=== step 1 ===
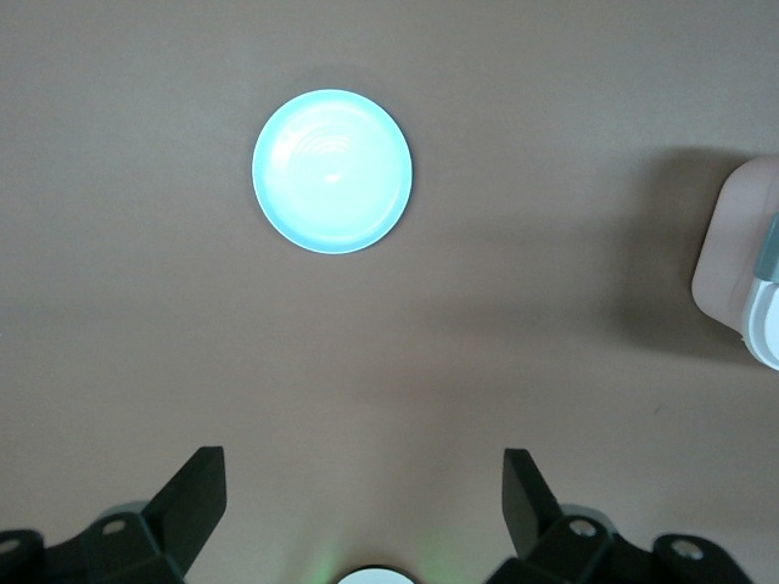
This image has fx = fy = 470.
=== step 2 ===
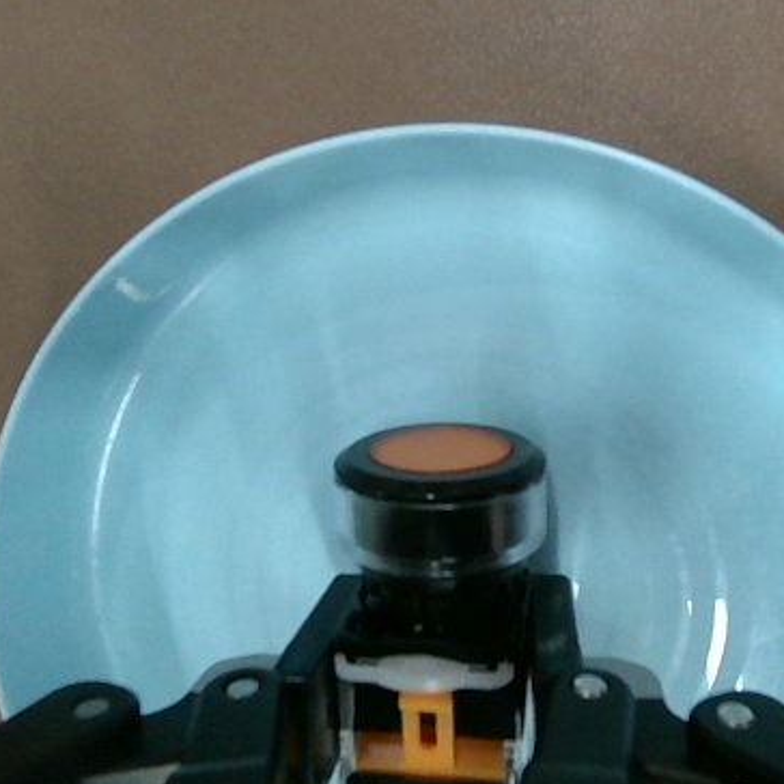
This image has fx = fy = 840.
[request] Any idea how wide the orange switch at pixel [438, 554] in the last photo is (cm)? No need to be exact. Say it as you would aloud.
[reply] three centimetres
